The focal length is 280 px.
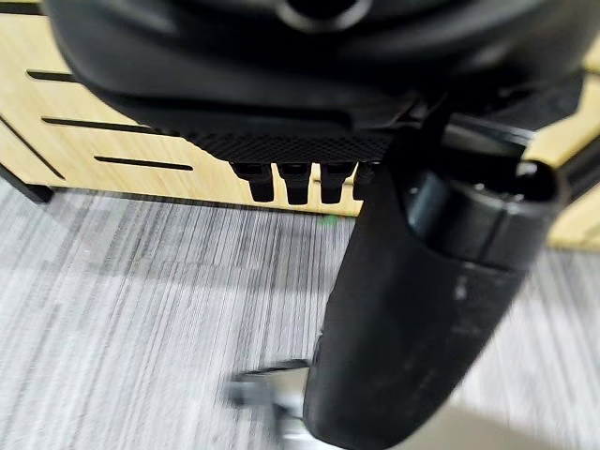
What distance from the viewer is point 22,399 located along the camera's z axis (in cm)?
53.2

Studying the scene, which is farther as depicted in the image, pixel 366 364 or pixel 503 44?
pixel 366 364

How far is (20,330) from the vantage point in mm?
593

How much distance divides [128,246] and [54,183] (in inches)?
8.91

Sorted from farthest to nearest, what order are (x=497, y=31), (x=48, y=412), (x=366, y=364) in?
(x=48, y=412) → (x=366, y=364) → (x=497, y=31)

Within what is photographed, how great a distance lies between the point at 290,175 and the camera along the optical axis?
143mm

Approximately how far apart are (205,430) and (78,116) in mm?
602

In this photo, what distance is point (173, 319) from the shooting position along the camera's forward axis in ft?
2.045

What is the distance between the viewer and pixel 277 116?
53 mm

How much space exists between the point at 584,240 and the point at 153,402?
1048 millimetres

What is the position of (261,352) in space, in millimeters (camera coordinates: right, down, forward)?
(-110, 245, 600)

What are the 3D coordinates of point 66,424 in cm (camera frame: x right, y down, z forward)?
(-45.6, 34.6, 52.0)

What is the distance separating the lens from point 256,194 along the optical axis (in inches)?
6.58

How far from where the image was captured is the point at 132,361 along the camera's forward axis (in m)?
0.578

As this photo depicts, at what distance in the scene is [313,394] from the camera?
3.26 inches

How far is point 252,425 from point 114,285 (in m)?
0.434

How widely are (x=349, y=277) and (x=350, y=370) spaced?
0.075ft

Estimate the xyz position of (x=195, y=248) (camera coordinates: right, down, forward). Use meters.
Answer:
(-0.292, 0.031, 0.707)

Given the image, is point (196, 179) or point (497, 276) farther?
point (196, 179)

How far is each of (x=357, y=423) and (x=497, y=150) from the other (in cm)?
7.2

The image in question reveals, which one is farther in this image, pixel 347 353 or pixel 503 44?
pixel 347 353

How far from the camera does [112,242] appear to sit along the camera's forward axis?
2.313ft

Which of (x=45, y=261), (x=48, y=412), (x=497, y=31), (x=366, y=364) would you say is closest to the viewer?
(x=497, y=31)
